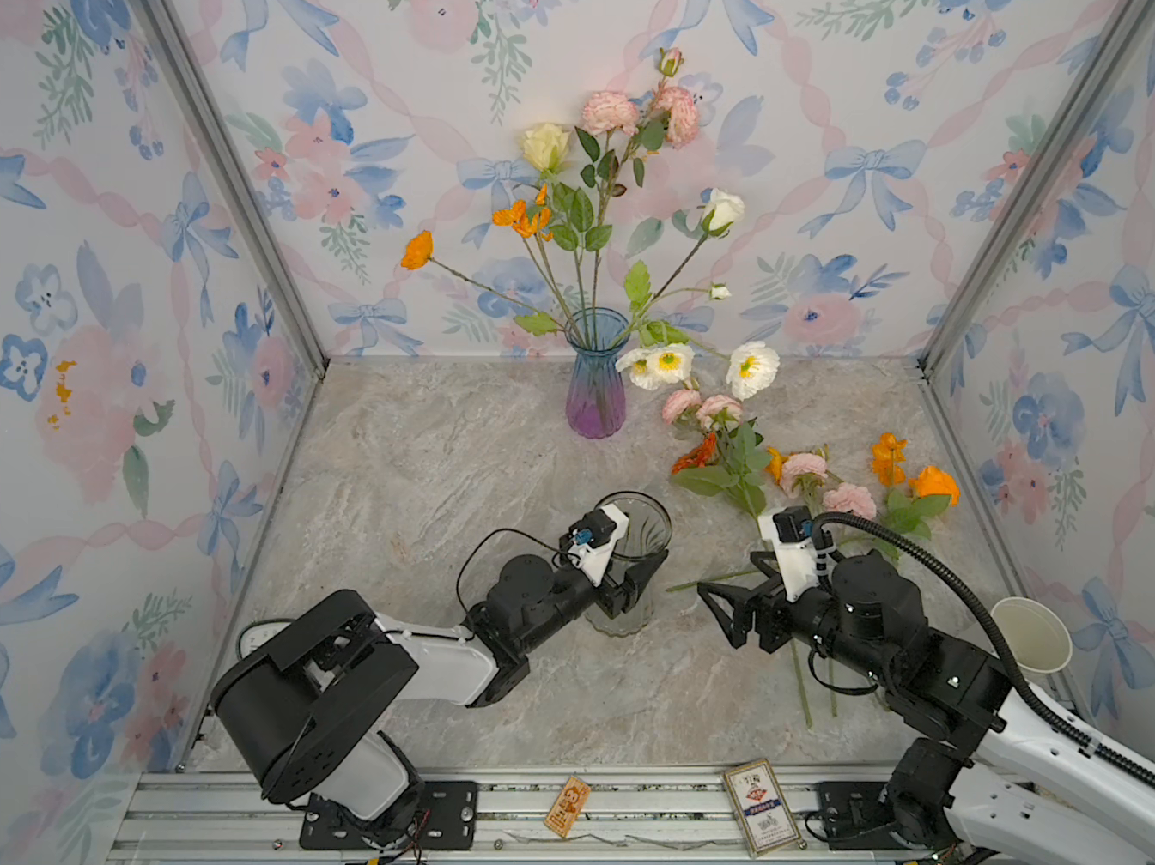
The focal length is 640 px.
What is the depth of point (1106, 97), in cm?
85.0
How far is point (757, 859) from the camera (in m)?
0.730
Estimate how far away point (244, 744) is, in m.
0.454
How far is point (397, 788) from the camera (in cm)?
63.2
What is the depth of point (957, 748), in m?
0.552
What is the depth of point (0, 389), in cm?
57.4
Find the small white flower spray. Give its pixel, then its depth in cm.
(666, 353), 68.4 cm
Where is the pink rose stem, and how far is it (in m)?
(613, 129), 0.854 m
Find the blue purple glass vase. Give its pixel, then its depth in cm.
(597, 391), 105.1 cm
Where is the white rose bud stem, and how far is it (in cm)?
(722, 209), 83.6 cm
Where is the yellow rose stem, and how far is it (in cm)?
(546, 148), 89.2 cm
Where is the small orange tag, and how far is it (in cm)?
(571, 799), 75.9 cm
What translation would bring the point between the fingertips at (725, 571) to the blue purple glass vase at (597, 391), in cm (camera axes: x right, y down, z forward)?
-14.7, -22.8, 29.5
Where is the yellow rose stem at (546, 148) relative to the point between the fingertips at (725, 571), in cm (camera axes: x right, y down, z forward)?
-21.9, -55.8, 13.6
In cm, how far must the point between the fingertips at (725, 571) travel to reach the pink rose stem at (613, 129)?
58.9
